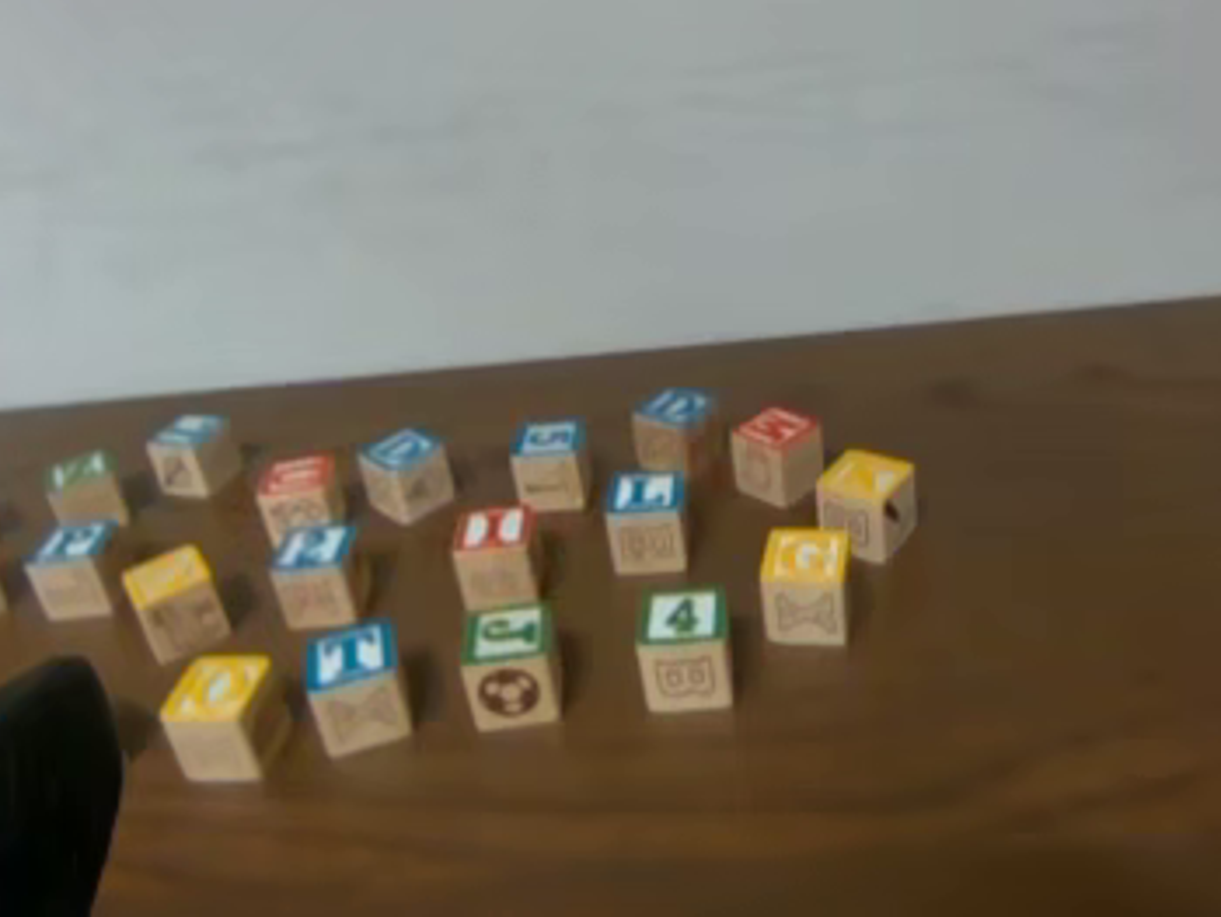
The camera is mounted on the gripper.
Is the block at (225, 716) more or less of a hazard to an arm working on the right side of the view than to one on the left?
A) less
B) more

A

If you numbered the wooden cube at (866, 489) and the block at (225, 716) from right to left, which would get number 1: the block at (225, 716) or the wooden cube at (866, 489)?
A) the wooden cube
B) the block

A

